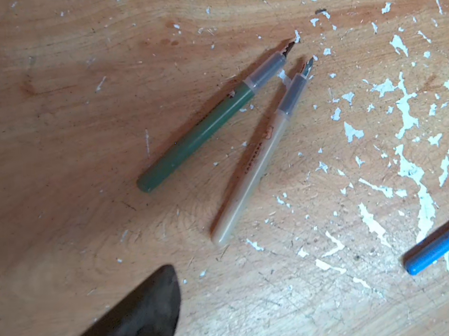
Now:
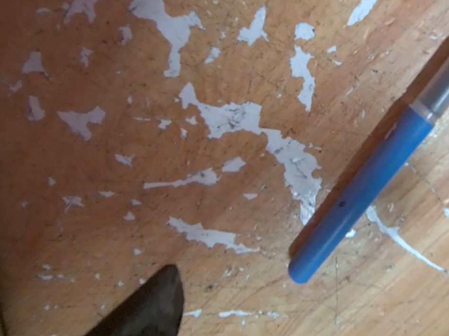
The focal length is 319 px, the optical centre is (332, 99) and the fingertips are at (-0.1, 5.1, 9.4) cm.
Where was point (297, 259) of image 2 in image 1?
[410, 262]
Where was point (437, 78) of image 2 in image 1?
out of view
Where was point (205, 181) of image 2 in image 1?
[386, 194]
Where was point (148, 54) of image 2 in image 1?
[393, 123]
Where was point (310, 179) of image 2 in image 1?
[428, 220]
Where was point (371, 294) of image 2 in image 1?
[430, 306]
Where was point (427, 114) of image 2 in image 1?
out of view
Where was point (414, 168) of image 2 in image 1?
out of view
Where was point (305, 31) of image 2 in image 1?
out of view
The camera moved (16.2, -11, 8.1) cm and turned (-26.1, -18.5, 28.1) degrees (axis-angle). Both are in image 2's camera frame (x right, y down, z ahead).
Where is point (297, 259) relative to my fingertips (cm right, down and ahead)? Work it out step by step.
Match in image 1: (410, 262)
Lens distortion: small
With the camera's turn undone = (410, 262) rotated by (26.1, 18.5, -28.1) degrees = (558, 37)
Parallax in x = 558 − 297 = 261 px
Pixels from centre = 558 − 332 = 226 px
Depth = (focal length × move right − pixels from centre × move ahead) ÷ parallax = (319 × 16.2 − 226 × 8.1) ÷ 261 = (5167.8 − 1830.6) ÷ 261 = 3337.2 ÷ 261 = 12.8 cm
Right of the camera ≈ -1.4 cm
Down from the camera ≈ 6.1 cm
Offset = (right, down, depth) − fingertips = (-1.4, 6.1, 12.8) − (-0.1, 5.1, 9.4) = (-1.3, 1.0, 3.4) cm
Between the fingers? no
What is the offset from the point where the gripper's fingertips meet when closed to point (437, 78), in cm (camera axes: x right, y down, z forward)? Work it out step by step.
Match in image 1: out of view, so can't triangulate
Depth by eye ≈ 11.5 cm
Right of the camera = (x − centre x) × depth ÷ focal length = (437 − 332) × 11.5 ÷ 319 = 3.8 cm
Down from the camera = (y − centre y) × depth ÷ focal length = (78 − 99) × 11.5 ÷ 319 = -0.8 cm
Offset = (right, down, depth) − fingertips = (3.8, -0.8, 11.5) − (-0.1, 5.1, 9.4) = (3.9, -5.9, 2.1) cm
Between the fingers? no
